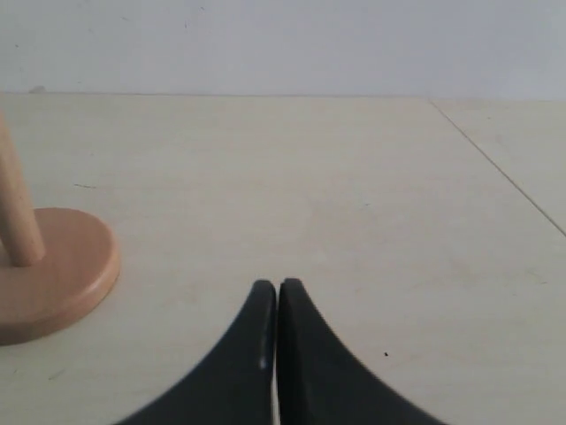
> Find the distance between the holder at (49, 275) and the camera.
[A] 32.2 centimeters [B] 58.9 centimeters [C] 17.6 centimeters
A
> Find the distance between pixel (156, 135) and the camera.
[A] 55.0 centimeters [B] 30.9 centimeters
A
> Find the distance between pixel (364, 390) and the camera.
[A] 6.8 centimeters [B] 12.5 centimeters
A
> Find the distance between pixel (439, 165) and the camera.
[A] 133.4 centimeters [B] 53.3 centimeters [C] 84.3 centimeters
B
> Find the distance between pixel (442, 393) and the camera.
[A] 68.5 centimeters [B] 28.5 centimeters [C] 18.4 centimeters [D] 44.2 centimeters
B
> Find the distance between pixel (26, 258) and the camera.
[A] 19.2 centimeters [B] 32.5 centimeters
B
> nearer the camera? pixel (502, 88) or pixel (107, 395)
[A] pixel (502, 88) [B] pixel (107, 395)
B
